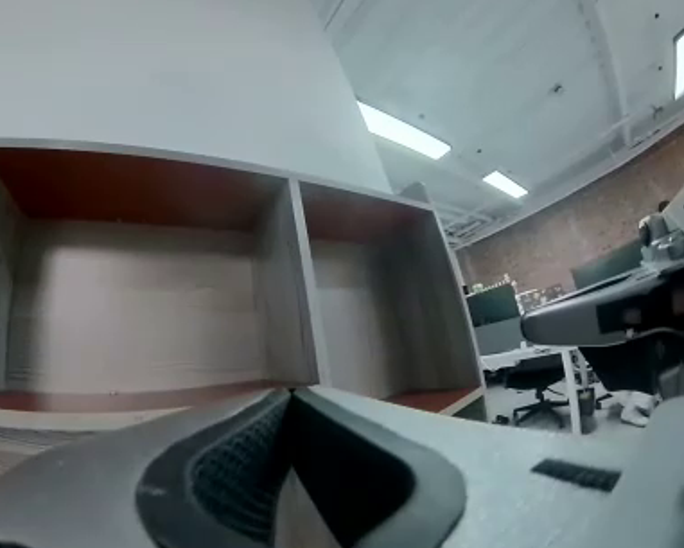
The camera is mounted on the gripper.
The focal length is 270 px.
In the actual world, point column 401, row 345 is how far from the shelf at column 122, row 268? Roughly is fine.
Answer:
17 in
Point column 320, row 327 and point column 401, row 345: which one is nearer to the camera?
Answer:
point column 320, row 327
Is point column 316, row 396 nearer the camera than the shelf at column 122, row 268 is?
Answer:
yep
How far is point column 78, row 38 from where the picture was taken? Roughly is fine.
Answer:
10 in
